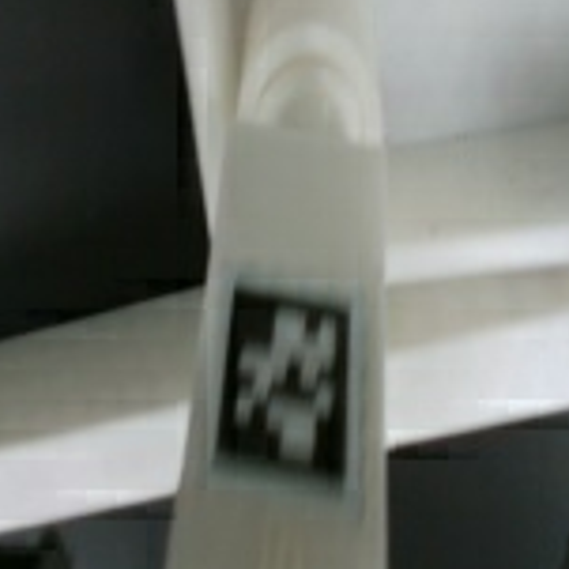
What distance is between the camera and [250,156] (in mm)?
115

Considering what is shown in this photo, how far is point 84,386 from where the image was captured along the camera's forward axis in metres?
0.187

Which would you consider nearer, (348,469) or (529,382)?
(348,469)

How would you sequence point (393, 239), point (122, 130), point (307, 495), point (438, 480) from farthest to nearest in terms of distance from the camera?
point (438, 480) → point (122, 130) → point (393, 239) → point (307, 495)

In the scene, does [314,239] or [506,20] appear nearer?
[314,239]

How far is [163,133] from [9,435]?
0.073 metres

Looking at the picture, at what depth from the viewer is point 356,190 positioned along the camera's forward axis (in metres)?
0.113

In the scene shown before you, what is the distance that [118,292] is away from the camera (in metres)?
0.196

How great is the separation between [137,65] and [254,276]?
7.6 cm

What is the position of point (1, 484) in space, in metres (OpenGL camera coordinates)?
(-0.089, -0.035, -0.187)

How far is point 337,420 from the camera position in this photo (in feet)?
0.315

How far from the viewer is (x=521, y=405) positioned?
0.545ft

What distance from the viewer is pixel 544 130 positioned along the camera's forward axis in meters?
0.163

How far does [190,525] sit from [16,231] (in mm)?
125

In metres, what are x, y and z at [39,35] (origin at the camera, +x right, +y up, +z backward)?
(-0.067, 0.038, -0.162)

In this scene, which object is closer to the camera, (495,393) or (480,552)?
(495,393)

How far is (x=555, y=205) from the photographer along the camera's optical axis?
0.148 metres

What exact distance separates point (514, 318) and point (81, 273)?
13.2 cm

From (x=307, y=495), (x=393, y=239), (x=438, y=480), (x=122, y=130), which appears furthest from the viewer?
(x=438, y=480)

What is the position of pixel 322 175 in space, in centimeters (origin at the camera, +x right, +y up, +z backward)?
(0.7, 1.2, -11.4)

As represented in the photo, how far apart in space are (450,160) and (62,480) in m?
0.128

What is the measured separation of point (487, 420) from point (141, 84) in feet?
0.364

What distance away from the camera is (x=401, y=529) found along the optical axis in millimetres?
234
